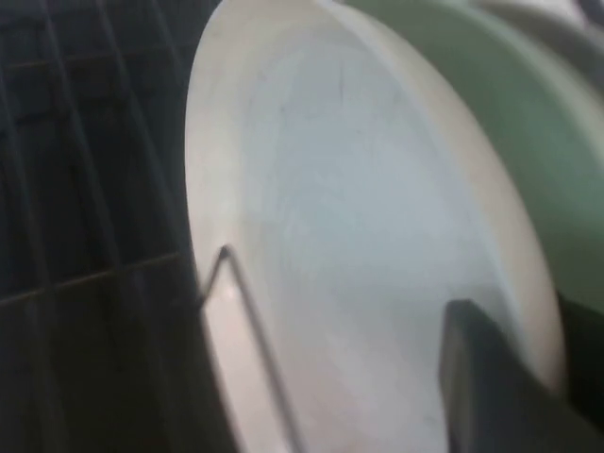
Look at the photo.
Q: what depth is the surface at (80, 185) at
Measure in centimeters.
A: 27.8 centimeters
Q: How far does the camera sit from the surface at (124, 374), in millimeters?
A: 247 millimeters
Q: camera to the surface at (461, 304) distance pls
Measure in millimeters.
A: 111 millimeters
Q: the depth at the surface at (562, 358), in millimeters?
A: 96 millimeters
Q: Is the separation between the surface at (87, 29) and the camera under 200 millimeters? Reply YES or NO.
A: NO
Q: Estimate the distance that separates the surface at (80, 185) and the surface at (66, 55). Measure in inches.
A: 3.3 inches
